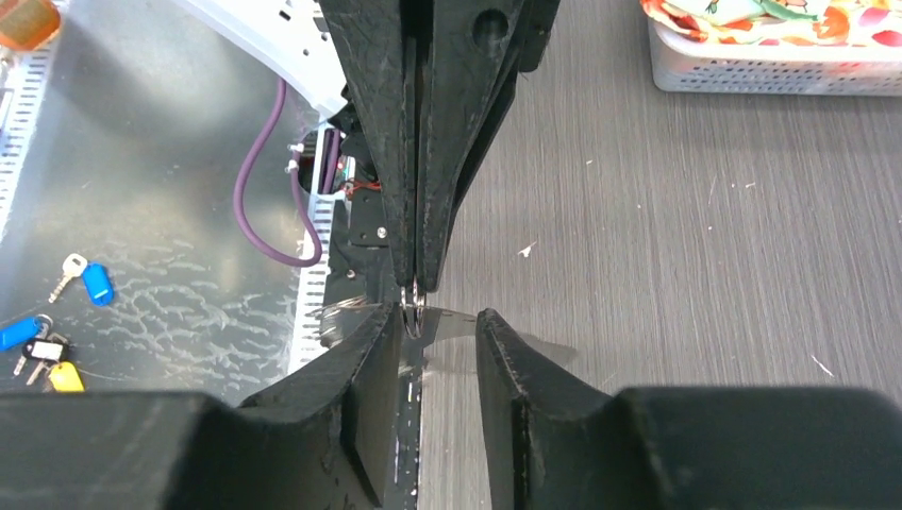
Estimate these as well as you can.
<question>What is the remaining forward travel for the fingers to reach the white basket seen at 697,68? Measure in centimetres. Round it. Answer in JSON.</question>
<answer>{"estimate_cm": 34}</answer>
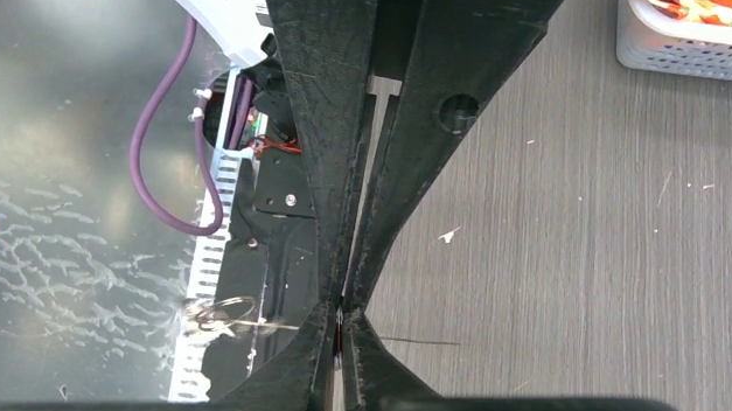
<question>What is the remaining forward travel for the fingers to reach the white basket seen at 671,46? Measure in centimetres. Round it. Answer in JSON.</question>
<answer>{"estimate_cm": 32}</answer>
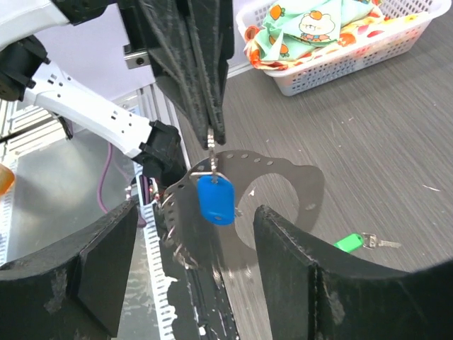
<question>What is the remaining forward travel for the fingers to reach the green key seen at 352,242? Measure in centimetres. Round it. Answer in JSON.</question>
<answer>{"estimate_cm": 15}</answer>
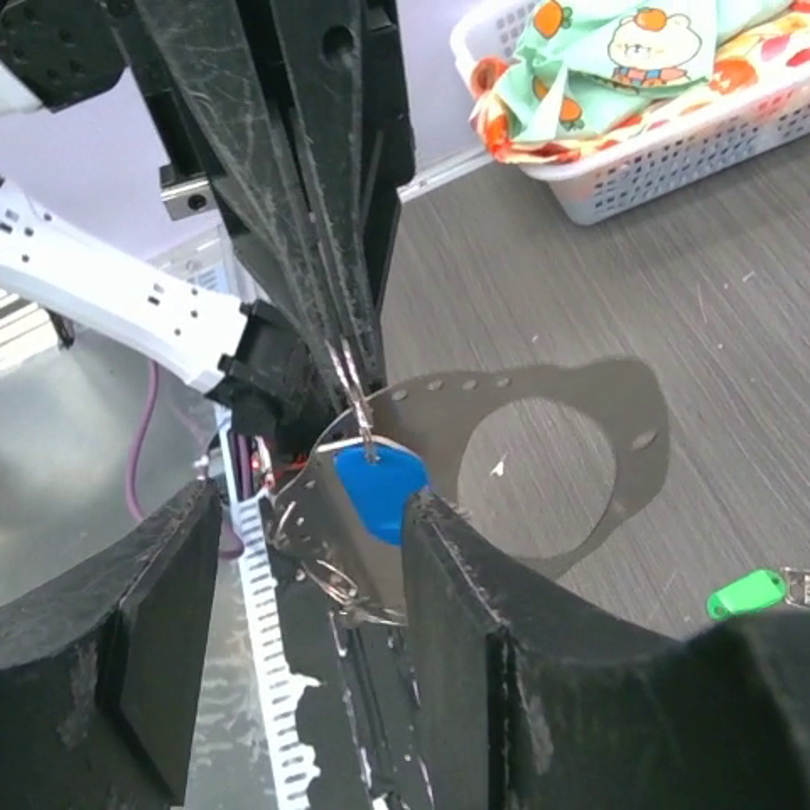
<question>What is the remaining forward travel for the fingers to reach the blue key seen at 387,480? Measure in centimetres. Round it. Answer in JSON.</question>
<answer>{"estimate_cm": 2}</answer>
